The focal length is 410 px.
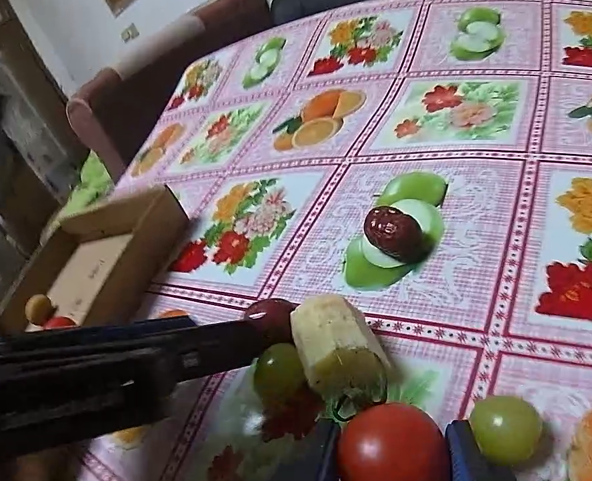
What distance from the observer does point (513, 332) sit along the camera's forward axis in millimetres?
138

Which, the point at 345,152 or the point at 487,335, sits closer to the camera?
the point at 487,335

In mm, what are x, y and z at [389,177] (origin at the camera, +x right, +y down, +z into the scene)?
(55, -39, 246)

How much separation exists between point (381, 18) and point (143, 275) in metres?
0.344

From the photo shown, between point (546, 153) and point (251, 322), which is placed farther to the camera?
point (546, 153)

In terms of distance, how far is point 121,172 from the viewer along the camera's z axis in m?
1.391

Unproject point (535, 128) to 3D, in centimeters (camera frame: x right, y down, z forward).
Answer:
(14.2, -7.7, 21.8)

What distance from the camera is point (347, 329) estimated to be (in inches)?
5.70

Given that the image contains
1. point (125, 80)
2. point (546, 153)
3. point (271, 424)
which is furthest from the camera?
point (125, 80)

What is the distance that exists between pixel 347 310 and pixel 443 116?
18.4cm

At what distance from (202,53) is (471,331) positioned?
162.7cm

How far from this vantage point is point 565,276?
0.470 feet

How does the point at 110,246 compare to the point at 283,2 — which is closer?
the point at 110,246

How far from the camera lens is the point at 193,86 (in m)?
0.540

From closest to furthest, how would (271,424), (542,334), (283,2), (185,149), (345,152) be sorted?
(542,334) < (271,424) < (345,152) < (185,149) < (283,2)

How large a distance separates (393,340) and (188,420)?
108 millimetres

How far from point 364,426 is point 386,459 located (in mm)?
12

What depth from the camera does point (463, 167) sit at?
0.220 meters

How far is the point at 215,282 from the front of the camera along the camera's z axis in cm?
25.4

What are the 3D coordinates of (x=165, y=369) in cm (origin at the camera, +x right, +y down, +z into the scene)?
(-3.7, 3.3, 10.5)

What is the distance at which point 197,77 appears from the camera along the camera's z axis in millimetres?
547

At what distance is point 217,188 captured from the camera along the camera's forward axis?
348 millimetres

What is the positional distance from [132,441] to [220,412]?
6.3cm
